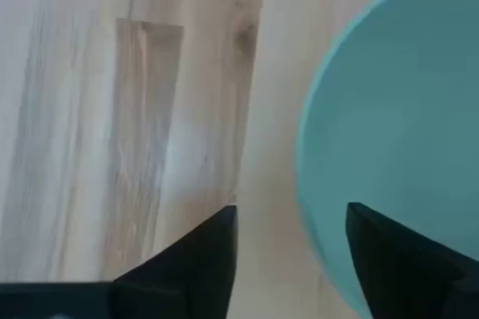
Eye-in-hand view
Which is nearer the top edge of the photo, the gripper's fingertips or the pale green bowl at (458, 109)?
The pale green bowl at (458, 109) is nearer the top of the photo than the gripper's fingertips.

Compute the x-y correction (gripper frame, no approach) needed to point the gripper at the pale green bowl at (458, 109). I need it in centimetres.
Go 9.0 centimetres to the right and 2.4 centimetres up.

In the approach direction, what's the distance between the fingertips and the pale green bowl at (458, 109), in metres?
0.067 metres along the approach axis.

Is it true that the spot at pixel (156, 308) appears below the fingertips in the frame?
Yes.

